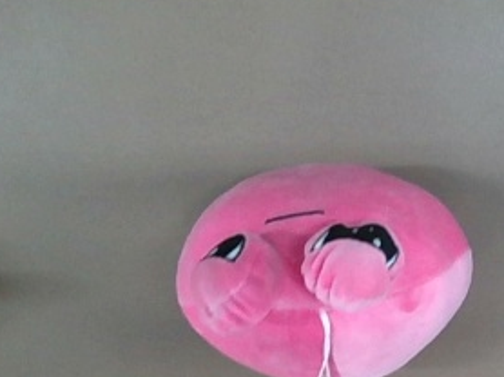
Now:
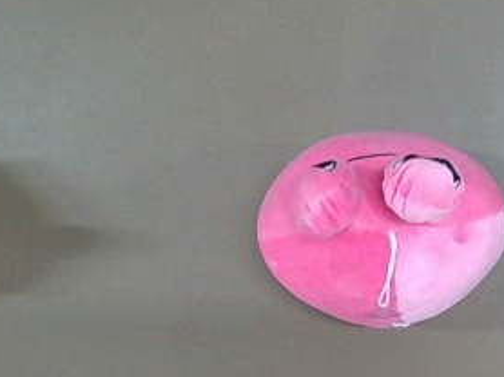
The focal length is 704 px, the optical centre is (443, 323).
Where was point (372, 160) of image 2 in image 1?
[295, 221]
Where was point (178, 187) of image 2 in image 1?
[92, 223]
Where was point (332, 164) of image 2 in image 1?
[241, 242]
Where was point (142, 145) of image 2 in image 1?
[43, 177]
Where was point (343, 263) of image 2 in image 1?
[272, 341]
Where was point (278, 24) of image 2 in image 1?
[184, 24]
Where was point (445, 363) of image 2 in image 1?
out of view
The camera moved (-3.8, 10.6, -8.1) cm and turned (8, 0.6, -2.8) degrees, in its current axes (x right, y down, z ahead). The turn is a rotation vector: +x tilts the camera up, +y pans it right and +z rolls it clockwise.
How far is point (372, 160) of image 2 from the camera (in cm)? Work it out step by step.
Same point in image 1: (295, 221)
Lens distortion: small
With the camera's turn undone = (295, 221) rotated by (-8, -0.6, 2.8) degrees = (292, 313)
Parallax in y = 313 − 160 = 153 px
Pixels from centre = 313 − 323 = -10 px
Depth = (focal length × move down − pixels from centre × move ahead) ÷ parallax = (704 × 10.6 − (-10) × (-8.1)) ÷ 153 = (7462.4 − 81) ÷ 153 = 7381.4 ÷ 153 = 48.2 cm
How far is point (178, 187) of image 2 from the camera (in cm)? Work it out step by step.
Same point in image 1: (92, 223)
Lens distortion: small
With the camera's turn undone = (92, 223) rotated by (-8, -0.6, 2.8) degrees = (90, 305)
Parallax in y = 305 − 187 = 118 px
Pixels from centre = 305 − 323 = -18 px
Depth = (focal length × move down − pixels from centre × move ahead) ÷ parallax = (704 × 10.6 − (-18) × (-8.1)) ÷ 118 = (7462.4 − 145.8) ÷ 118 = 7316.6 ÷ 118 = 62.0 cm
